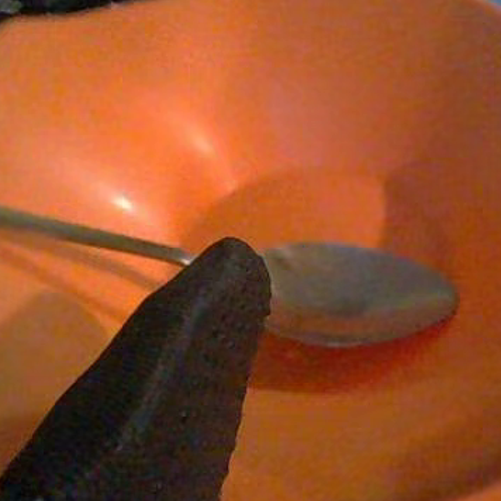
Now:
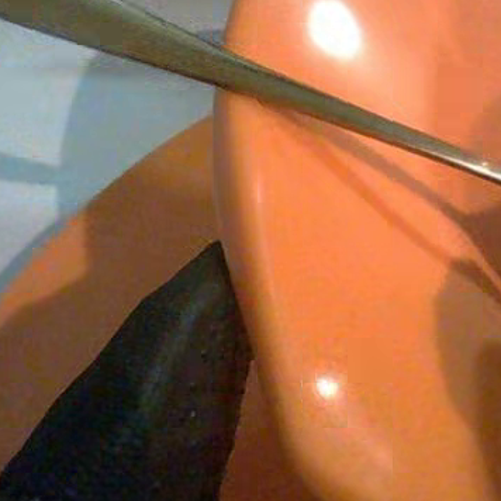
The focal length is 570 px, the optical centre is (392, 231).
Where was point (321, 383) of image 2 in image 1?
out of view
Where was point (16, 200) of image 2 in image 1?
out of view
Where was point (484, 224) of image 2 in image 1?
hidden
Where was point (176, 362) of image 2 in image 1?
on the gripper
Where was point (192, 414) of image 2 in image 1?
on the gripper
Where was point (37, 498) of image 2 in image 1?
on the gripper
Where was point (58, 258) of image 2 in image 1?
out of view
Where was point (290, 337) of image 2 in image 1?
out of view
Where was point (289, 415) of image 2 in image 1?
out of view
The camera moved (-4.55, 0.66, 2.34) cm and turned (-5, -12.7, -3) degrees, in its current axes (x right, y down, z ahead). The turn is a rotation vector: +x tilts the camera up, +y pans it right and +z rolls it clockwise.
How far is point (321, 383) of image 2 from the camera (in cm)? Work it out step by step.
Match in image 1: out of view, so can't triangulate
Depth ~ 7.2 cm
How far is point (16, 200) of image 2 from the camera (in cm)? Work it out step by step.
Match in image 1: out of view, so can't triangulate
Depth ~ 18.0 cm
